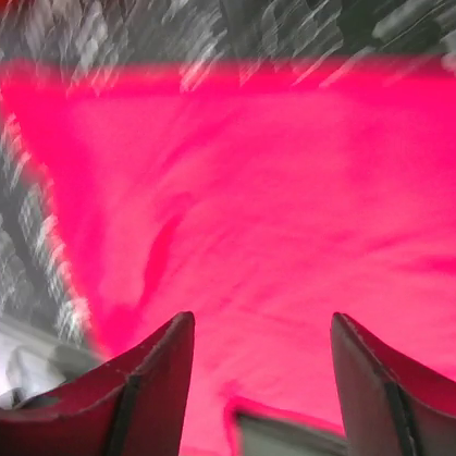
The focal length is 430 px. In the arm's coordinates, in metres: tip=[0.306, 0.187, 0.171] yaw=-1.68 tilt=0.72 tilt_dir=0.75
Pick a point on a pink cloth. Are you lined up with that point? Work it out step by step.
Pink cloth: at (430, 206)
Where the gripper would land, going straight down: (400, 210)
Gap right in the image ≈ 0.017 m
Gap up in the image ≈ 0.006 m
Image right, in the arm's axes = (cos(yaw), sin(yaw)) = (cos(-1.68), sin(-1.68)) = (-0.109, -0.994)
Image up, in the arm's axes = (-sin(yaw), cos(yaw)) = (0.994, -0.109)
Move = gap right * image right + gap up * image up = 0.017 * (-0.109, -0.994) + 0.006 * (0.994, -0.109) = (0.004, -0.018) m
New position = tip + move = (0.306, 0.187) + (0.004, -0.018) = (0.310, 0.169) m
Distance to move = sqrt(0.004^2 + (-0.018)^2) = 0.018 m
Lined up (within 0.02 m)? 0.018 < 0.02, so yes
